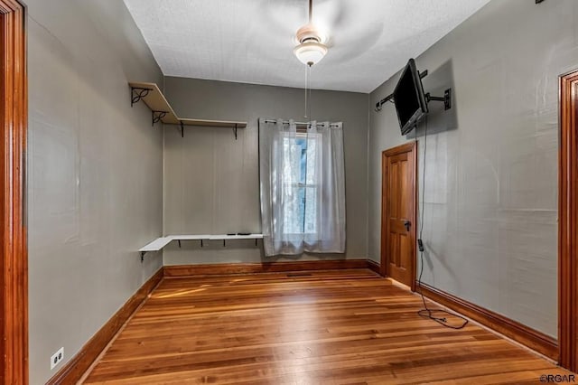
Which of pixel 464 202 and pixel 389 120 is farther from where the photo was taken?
pixel 389 120

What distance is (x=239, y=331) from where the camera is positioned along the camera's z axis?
2502 mm

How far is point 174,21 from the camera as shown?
9.35 feet

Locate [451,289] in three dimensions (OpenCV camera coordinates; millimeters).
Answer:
(1723, 1032, 2990)

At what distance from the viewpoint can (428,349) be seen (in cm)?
221

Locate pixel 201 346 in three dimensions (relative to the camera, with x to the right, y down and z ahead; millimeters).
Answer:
(-695, 1229, 2244)

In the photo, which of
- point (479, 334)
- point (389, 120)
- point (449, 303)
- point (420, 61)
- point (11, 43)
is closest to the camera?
point (11, 43)

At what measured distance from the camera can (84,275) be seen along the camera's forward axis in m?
1.90

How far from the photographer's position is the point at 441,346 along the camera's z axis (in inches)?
88.7

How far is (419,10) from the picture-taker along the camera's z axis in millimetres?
2660

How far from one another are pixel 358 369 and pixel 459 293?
159cm

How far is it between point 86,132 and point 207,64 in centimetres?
231

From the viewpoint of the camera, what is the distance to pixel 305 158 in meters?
4.50

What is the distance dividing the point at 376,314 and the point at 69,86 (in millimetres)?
3154

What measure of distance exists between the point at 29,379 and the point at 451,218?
137 inches

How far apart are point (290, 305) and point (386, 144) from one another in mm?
2736

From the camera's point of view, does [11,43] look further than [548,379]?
No

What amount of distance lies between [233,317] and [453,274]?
2327 millimetres

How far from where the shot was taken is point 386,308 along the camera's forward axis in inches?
120

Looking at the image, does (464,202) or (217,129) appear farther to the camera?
(217,129)

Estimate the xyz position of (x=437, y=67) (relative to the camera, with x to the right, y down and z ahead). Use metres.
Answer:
(1.70, -1.43, 3.22)

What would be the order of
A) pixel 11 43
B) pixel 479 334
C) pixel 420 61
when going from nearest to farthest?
pixel 11 43 → pixel 479 334 → pixel 420 61

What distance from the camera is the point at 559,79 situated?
2.02 meters
